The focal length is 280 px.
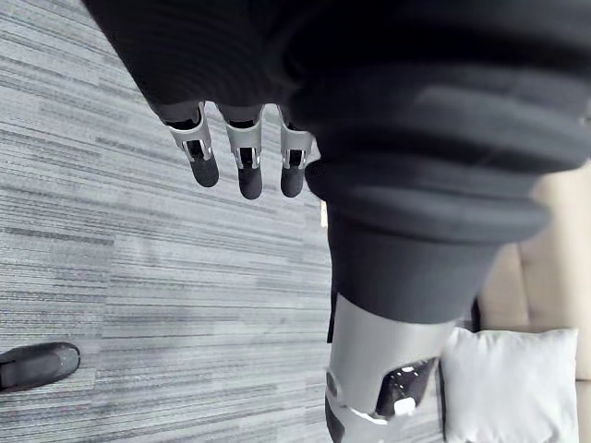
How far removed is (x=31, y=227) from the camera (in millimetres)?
478

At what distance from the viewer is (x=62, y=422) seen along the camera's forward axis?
0.463m

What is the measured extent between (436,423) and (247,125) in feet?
4.072

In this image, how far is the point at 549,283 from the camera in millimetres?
1036

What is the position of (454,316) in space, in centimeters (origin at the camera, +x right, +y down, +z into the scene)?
(3.4, 1.9, 6.2)

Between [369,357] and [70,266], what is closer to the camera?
[369,357]

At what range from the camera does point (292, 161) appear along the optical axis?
0.516 feet

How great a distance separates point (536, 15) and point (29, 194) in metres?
0.677

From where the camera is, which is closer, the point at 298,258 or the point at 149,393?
the point at 149,393

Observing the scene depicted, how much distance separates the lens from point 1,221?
45.7 cm

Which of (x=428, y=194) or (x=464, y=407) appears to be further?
(x=464, y=407)

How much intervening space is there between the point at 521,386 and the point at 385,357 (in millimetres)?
1212

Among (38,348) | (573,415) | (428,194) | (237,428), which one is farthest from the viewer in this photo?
(573,415)

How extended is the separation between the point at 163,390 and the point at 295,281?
0.370 metres

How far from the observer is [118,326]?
0.526 meters

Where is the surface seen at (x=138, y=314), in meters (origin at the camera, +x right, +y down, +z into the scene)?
(-0.320, 0.164, 0.546)

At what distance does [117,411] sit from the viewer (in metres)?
0.508

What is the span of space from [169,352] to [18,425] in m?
0.236

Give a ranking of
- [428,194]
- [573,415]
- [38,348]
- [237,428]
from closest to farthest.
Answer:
1. [428,194]
2. [38,348]
3. [237,428]
4. [573,415]

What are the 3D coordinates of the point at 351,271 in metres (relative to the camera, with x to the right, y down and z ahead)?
(0.010, 0.009, 0.061)

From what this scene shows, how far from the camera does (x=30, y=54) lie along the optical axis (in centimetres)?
51.4

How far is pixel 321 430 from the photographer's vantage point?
73.4cm

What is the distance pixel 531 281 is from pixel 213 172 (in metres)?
1.331
